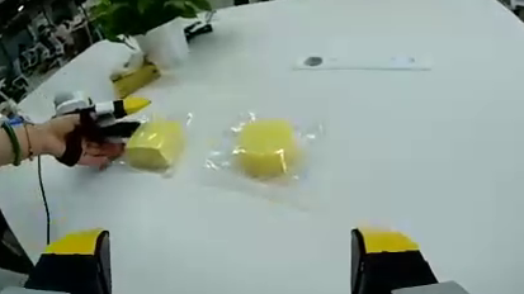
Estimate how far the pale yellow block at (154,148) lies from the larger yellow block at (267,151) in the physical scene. 182 mm
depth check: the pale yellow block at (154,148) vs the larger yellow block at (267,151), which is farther the pale yellow block
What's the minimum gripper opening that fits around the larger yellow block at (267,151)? 80 mm
